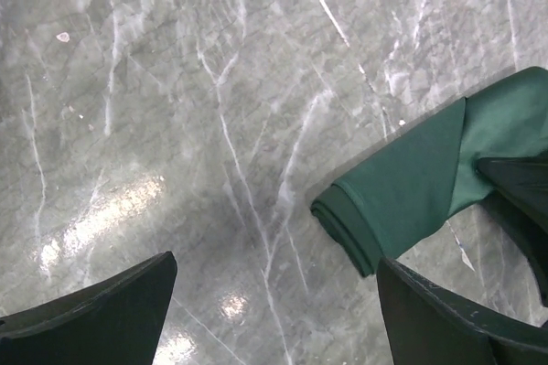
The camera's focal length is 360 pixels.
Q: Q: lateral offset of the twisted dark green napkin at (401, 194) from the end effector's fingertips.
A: right: 9 centimeters
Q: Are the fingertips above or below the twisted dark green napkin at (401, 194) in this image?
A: below
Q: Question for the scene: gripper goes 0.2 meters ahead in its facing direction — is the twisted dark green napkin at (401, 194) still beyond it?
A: no
